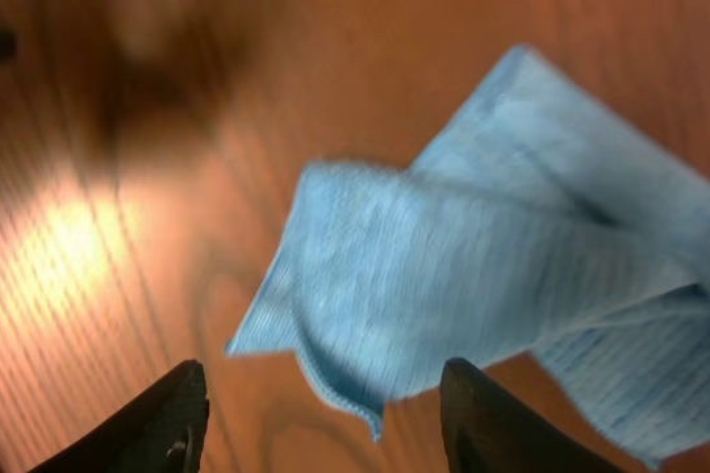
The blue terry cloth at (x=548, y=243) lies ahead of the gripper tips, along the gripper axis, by 12.7 cm.
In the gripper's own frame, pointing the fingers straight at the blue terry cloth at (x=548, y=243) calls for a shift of 11.8 cm to the right and 2.4 cm down.
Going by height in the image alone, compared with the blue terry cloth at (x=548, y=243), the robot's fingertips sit lower.
